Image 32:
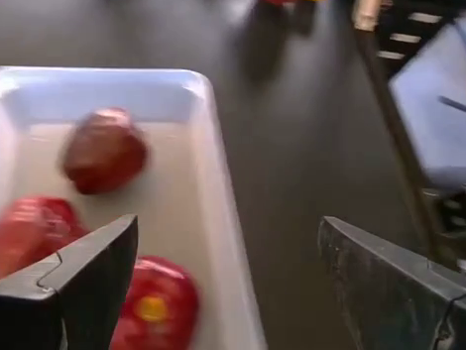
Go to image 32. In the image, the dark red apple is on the left.
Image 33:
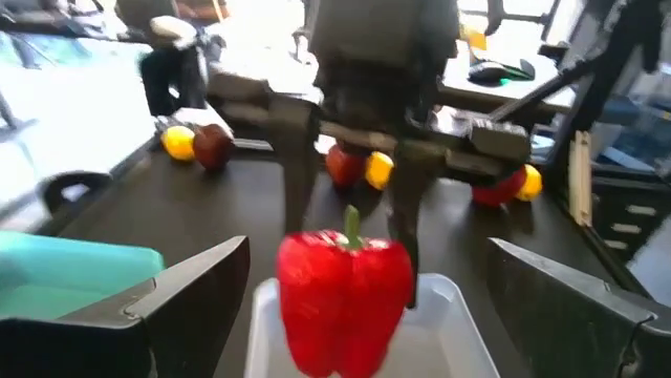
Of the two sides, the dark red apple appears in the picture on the left.
